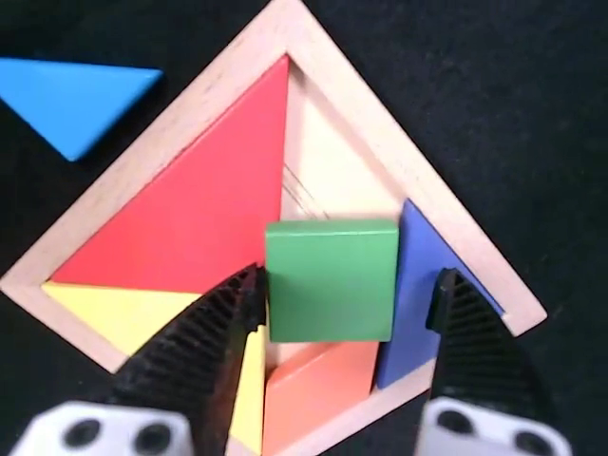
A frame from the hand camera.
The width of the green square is 1.4 inches.
